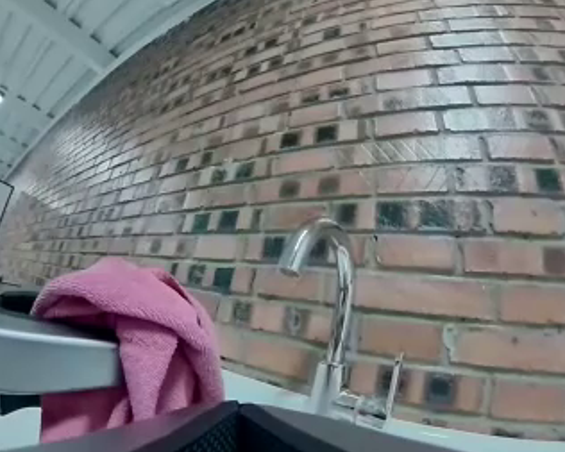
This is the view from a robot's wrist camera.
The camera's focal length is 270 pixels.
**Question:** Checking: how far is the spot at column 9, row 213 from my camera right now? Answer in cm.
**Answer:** 197.4 centimetres

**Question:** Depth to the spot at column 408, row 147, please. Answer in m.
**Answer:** 0.456 metres

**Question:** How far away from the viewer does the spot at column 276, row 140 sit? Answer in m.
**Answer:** 0.593 metres

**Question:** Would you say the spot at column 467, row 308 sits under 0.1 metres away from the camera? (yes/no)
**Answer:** no

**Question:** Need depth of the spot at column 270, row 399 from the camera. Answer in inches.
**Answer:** 14.1 inches

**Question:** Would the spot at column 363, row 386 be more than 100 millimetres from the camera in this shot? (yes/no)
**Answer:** yes

